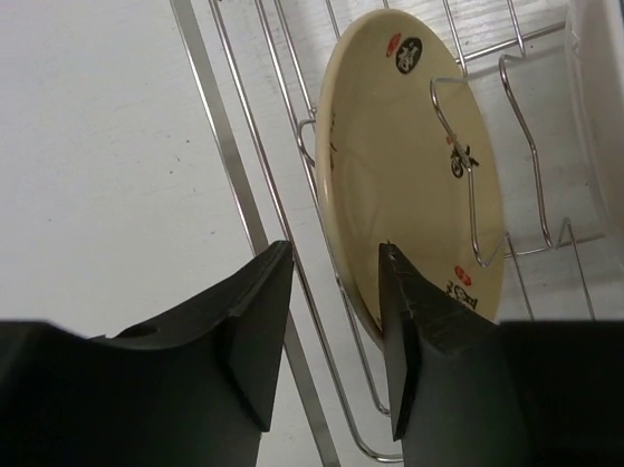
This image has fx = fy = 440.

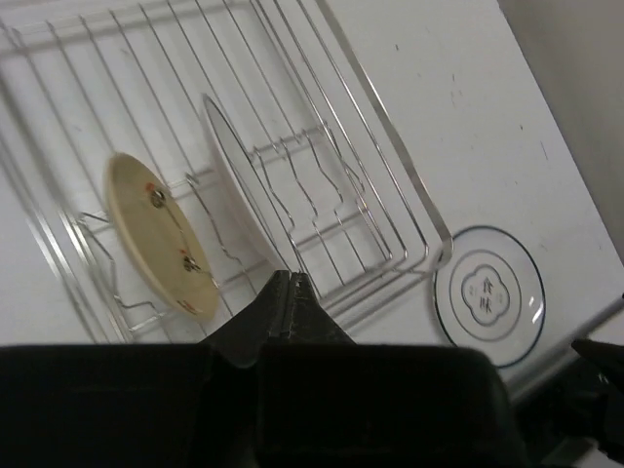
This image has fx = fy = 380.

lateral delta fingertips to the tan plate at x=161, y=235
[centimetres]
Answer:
left by 11.4
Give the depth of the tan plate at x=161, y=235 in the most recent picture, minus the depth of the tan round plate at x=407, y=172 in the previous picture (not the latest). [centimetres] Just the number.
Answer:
14.1
